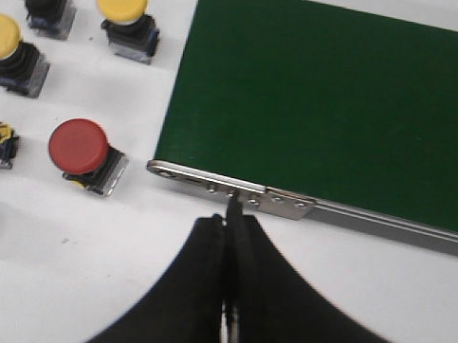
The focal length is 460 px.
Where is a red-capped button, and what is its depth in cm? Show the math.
Location: (80, 142)
Endpoints: (58, 167), (99, 126)
Size in pixels = sqrt((99 - 58)^2 + (167 - 126)^2) = 58 px
True size ≈ 3.7 cm
Depth = focal length * true size / size in pixels = 460 * 3.7 / 58 = 29.3 cm
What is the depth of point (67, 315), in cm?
34.1
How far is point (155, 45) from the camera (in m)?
0.402
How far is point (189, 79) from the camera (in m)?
0.331
